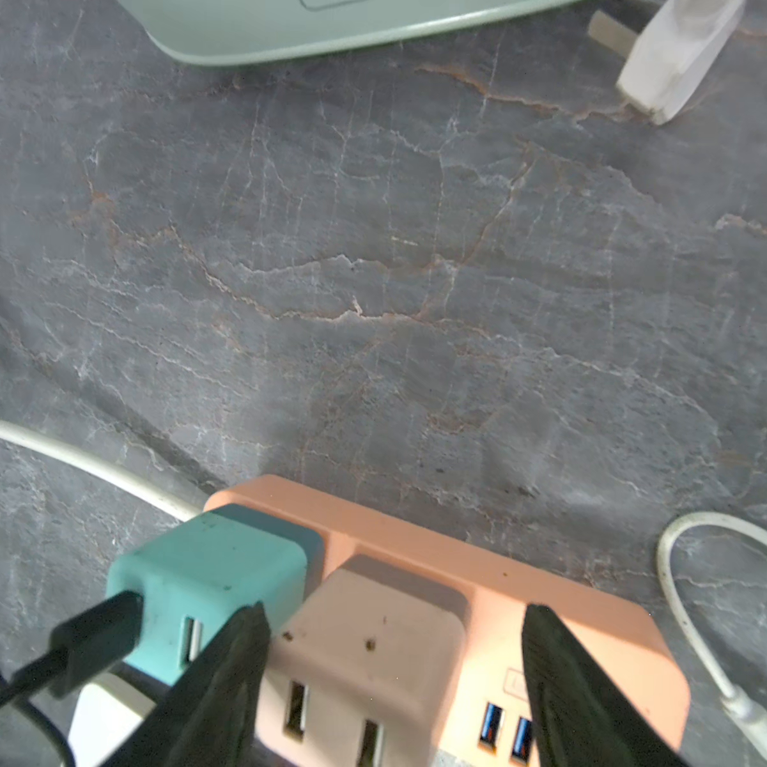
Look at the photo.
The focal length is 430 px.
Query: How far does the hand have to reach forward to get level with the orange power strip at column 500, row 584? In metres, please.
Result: Something like 0.024 metres.
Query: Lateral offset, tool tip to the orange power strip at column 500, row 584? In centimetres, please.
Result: It's 2.9 centimetres to the right.
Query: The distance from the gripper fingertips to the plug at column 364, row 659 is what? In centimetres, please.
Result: Distance is 1.0 centimetres.
